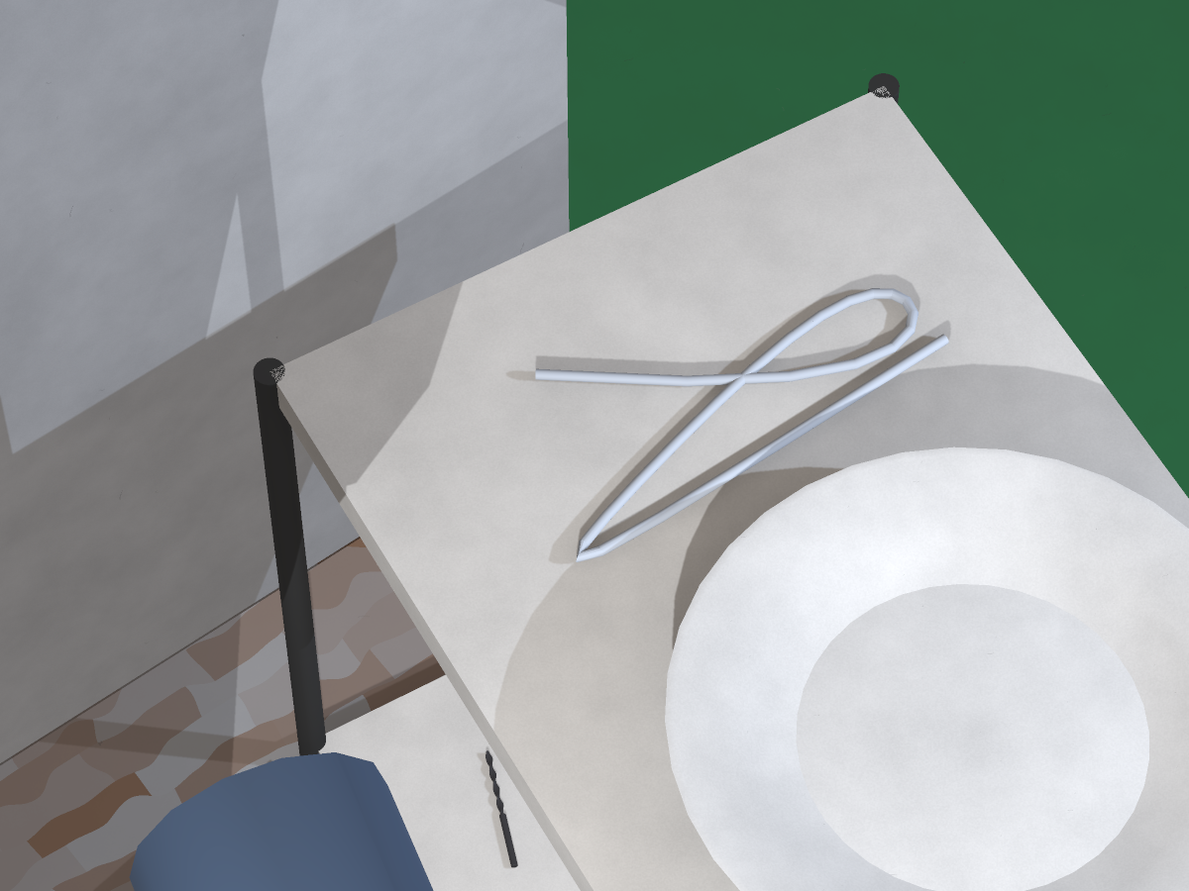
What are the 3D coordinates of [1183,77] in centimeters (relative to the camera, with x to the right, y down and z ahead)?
(42.6, -26.6, 330.2)

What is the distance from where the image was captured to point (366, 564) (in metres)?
2.032

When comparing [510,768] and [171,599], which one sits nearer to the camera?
[510,768]

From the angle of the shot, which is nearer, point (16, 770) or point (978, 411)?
point (978, 411)

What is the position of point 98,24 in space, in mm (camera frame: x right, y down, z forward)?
(-228, -194, 2101)

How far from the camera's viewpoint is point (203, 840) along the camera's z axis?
135.4 cm

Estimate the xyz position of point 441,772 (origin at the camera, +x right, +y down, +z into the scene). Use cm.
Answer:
(-6.6, 14.0, 195.8)

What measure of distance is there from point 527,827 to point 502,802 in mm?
16

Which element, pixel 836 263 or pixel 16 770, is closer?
pixel 836 263

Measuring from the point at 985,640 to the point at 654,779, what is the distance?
0.132 m

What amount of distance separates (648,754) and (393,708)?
36.0 cm

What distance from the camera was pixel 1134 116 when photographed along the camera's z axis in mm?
3284

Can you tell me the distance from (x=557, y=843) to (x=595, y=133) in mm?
1695

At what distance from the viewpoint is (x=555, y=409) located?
5.600ft

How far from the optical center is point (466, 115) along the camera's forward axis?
236.7 cm

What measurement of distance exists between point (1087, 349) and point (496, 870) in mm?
1326

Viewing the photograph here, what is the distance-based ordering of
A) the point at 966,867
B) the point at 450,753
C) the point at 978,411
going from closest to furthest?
the point at 966,867, the point at 978,411, the point at 450,753

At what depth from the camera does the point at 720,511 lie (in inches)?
66.28

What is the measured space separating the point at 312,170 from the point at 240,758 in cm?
43.0

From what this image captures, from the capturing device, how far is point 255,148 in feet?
7.420

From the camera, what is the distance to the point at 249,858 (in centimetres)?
134.5

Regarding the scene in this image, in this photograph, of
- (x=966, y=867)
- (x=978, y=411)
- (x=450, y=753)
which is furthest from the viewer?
(x=450, y=753)

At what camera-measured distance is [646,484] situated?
1690 mm
